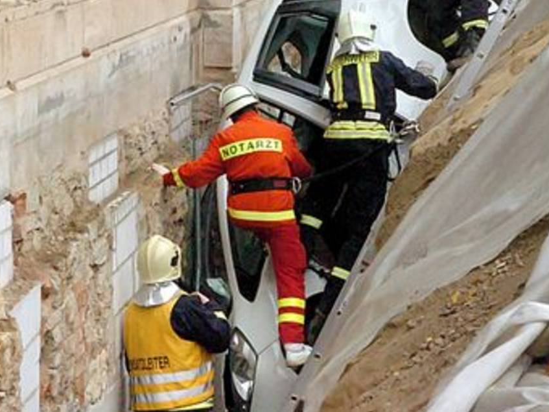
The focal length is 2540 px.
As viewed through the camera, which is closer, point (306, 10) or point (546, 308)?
point (546, 308)

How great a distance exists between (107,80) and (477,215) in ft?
18.0

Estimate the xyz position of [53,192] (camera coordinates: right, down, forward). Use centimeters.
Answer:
(-117, -7, 1348)

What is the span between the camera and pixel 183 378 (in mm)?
14457

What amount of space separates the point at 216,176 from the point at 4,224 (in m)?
4.14

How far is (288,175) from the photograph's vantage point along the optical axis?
16251mm

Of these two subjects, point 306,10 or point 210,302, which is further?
point 306,10

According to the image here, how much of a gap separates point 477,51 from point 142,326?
326cm

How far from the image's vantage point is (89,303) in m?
14.2

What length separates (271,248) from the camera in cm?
1615

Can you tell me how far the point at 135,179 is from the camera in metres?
16.3

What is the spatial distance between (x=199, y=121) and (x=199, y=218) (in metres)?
1.38

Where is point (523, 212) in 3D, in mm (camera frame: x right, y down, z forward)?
(933, 24, 9526)

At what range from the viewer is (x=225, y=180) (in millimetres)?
16814

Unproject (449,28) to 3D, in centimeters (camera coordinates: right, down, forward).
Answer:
(132, -134, 1921)

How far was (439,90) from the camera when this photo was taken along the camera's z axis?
17.8 metres

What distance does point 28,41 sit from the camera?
1290 centimetres

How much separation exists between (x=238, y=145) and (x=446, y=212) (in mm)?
5158

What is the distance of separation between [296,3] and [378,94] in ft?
4.79

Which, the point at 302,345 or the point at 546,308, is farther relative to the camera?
the point at 302,345

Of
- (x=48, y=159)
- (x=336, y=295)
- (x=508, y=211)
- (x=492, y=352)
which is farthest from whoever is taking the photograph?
(x=336, y=295)

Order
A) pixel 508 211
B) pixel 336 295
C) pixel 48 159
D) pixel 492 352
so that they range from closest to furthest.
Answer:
pixel 492 352, pixel 508 211, pixel 48 159, pixel 336 295

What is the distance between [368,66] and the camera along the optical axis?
55.4 ft
